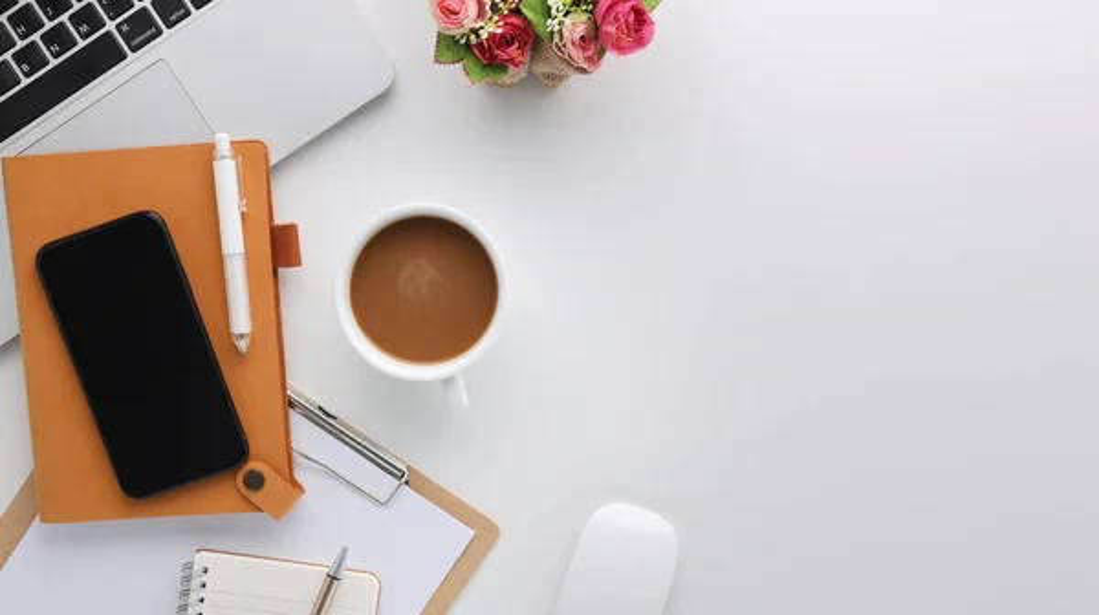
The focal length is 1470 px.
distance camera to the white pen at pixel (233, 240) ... 78.3 cm
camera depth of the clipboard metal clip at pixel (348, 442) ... 81.8 cm
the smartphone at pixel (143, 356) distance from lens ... 78.9 cm
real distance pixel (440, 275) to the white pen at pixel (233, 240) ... 11.2 cm
